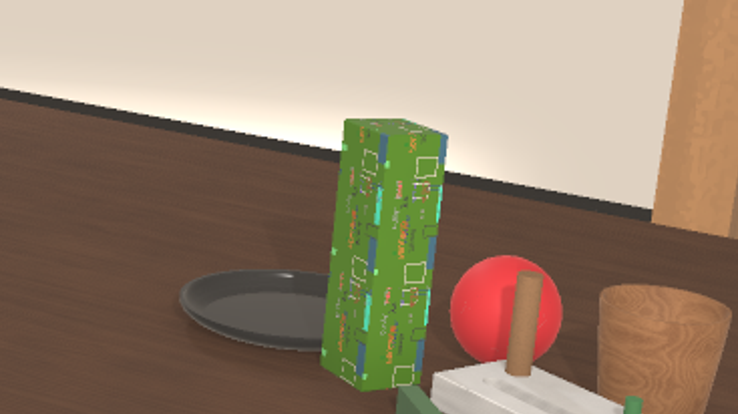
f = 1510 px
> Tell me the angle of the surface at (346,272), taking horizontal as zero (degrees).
90
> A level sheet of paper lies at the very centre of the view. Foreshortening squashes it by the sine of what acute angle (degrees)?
13
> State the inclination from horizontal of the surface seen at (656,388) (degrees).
83
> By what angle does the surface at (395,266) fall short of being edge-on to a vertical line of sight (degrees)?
0
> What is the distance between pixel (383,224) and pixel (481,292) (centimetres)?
9.1
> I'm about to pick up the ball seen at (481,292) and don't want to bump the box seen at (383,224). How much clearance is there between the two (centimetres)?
3.5
